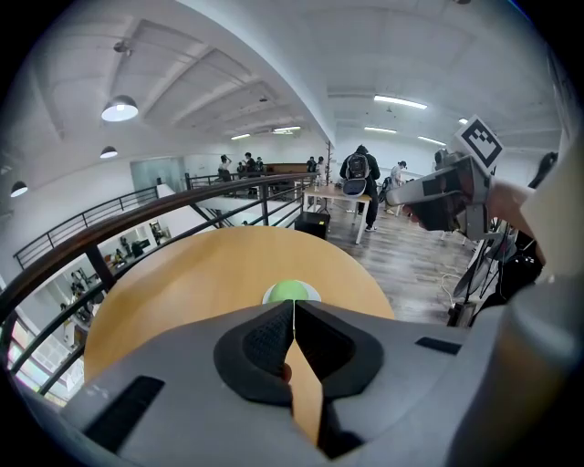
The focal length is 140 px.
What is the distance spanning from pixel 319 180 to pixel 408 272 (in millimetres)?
1944

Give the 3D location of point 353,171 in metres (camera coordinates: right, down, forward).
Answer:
(0.987, -0.993, 2.005)

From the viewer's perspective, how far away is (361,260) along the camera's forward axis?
183.8 centimetres

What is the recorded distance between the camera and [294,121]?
5398mm

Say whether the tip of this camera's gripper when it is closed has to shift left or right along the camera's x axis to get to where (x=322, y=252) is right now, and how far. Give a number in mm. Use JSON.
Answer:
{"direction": "right", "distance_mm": 120}

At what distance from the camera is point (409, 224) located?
3095 mm

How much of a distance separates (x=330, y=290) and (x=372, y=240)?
2.417 m

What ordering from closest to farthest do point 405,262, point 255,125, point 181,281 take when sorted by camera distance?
point 181,281, point 405,262, point 255,125

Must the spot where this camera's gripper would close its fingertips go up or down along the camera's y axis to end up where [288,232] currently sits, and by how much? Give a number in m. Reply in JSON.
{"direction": "up", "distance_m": 0.056}

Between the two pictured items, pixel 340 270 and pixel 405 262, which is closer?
pixel 340 270

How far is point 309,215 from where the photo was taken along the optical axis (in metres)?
1.857

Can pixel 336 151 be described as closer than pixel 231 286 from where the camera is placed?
No

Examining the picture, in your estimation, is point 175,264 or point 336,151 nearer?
point 175,264

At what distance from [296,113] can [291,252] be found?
6433 millimetres

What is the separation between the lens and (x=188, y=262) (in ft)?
1.550

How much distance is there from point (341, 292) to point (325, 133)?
173.18 inches

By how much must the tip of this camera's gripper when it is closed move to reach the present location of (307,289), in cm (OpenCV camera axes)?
(3.7, 11.1, 26.7)

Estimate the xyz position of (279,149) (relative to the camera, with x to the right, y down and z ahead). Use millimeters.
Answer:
(-661, -4405, 6597)

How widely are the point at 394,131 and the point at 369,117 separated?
1.261 m

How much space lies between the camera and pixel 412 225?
9.945 ft

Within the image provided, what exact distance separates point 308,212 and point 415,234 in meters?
2.696

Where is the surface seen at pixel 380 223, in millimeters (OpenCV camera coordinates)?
(2236, -244, 3164)

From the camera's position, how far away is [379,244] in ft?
7.261

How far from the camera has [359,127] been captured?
512.6 centimetres

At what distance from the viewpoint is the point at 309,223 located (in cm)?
160.1

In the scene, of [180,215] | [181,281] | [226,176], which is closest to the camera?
[181,281]

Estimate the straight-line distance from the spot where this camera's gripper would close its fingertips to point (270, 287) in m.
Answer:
0.309
